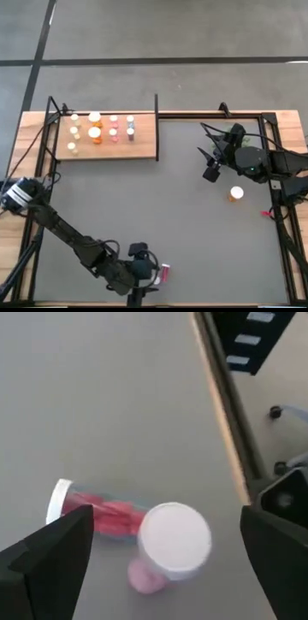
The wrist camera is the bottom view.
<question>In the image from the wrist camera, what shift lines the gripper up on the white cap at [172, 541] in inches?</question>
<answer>right by 0.0; down by 0.1</answer>
